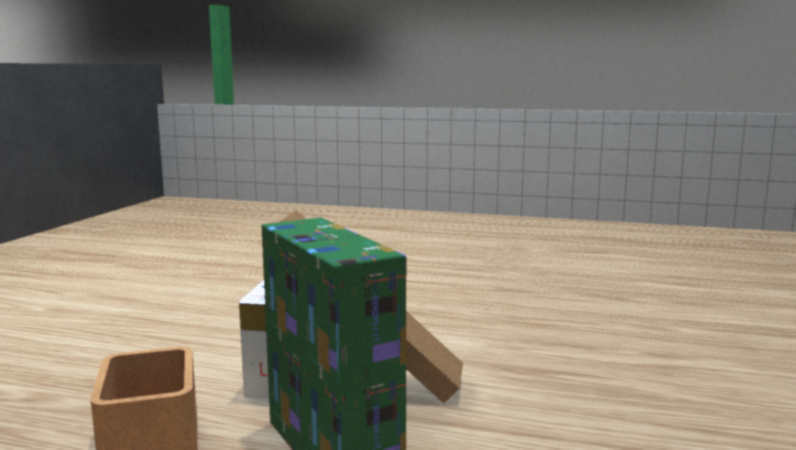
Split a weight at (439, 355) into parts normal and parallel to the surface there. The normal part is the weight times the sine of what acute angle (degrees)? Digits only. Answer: 48
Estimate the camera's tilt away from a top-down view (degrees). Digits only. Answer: 77
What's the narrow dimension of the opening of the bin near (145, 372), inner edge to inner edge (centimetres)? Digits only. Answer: 4.4
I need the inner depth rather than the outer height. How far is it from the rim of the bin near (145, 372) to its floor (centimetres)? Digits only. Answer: 4.3
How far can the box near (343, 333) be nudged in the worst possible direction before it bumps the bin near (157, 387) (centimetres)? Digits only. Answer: 4.4
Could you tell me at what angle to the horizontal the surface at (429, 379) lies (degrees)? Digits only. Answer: 90
